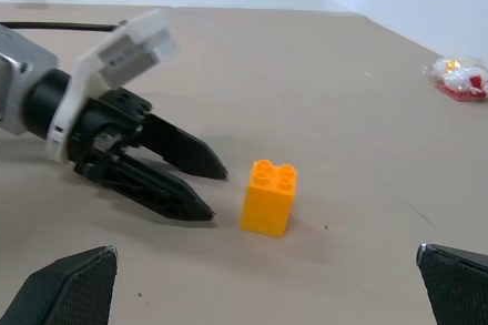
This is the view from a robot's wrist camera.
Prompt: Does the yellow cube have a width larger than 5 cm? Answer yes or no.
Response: No.

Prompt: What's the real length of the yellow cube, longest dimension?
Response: Looks like 4.9 cm.

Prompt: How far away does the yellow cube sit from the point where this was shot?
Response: It's roughly 27.8 cm from the lens.

